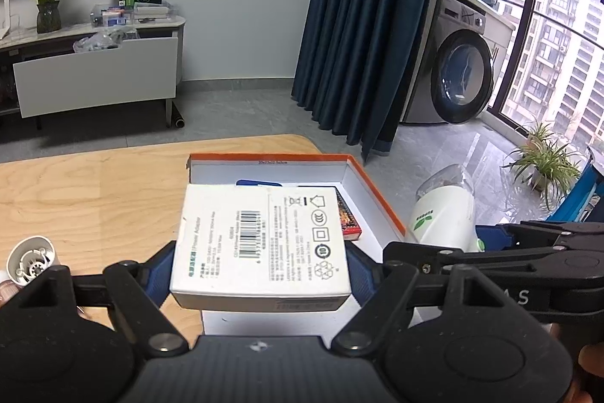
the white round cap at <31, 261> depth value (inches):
9.0
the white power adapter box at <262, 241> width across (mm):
73
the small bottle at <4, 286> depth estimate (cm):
20.8
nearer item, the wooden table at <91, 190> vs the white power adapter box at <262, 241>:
white power adapter box
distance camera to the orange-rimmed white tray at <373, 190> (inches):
15.6
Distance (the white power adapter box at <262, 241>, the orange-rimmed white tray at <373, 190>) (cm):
30.0
